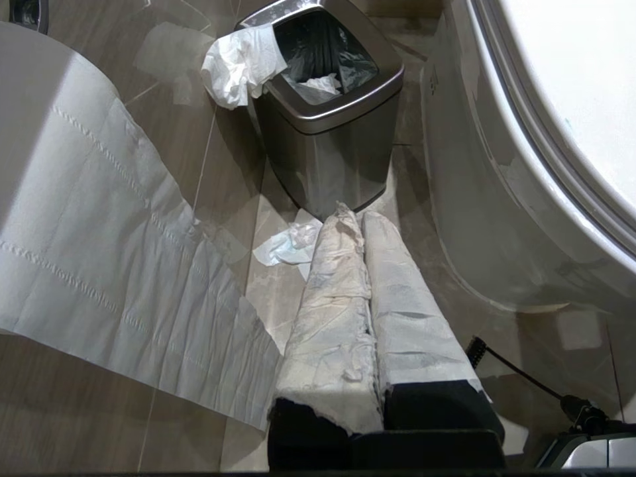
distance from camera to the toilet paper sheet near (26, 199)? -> 14.0 cm.
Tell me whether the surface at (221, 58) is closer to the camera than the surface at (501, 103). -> No.
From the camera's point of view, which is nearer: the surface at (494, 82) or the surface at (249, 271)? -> The surface at (494, 82).
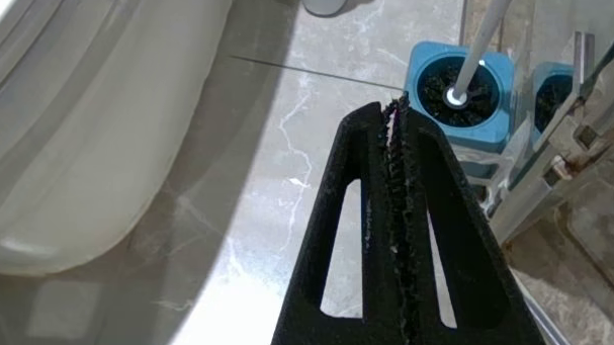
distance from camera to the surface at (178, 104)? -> 72.8 cm.
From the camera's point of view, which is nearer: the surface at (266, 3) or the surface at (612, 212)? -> The surface at (612, 212).
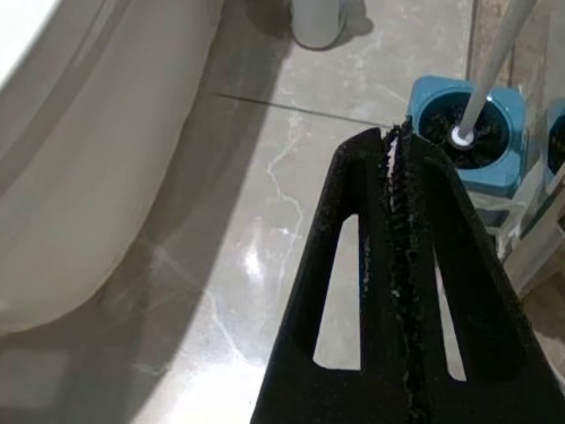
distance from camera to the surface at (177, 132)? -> 76.1 cm.
